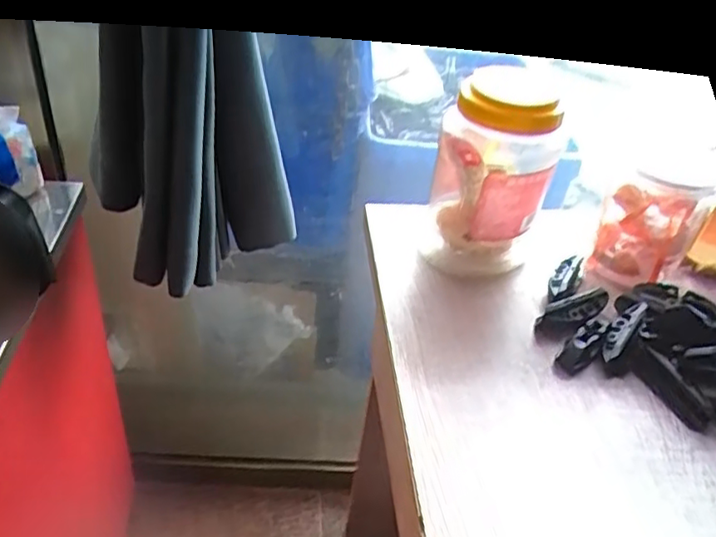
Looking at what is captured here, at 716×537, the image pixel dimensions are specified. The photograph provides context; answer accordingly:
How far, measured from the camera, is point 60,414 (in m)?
0.758

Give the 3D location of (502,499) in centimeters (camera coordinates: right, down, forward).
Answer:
(9.3, 14.9, 42.2)

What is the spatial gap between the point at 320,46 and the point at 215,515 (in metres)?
0.927

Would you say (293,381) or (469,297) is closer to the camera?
(469,297)

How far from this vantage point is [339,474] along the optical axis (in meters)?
1.274

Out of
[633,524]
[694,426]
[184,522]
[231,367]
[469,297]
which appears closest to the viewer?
[633,524]

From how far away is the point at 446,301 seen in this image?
574 mm

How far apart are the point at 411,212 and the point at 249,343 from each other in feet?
2.530

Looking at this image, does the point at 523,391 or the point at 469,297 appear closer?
the point at 523,391

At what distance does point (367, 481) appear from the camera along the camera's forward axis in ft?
3.024

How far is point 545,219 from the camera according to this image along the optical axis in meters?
0.701

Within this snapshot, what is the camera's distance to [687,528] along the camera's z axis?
418 millimetres

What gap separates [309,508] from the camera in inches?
49.32

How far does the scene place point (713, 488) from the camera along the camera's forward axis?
1.456 ft

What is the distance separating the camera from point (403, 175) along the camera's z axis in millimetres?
1119

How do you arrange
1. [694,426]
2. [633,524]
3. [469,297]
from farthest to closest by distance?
[469,297], [694,426], [633,524]

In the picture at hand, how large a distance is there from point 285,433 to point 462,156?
42.12 inches

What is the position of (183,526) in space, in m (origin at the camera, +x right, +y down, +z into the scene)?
(-0.343, 0.507, 1.242)

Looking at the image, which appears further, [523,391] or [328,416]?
[328,416]

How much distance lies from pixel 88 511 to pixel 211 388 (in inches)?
22.77

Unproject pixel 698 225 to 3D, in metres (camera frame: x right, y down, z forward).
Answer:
(0.301, -0.038, 0.591)

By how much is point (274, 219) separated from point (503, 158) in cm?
24.5

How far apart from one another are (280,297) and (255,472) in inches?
13.98
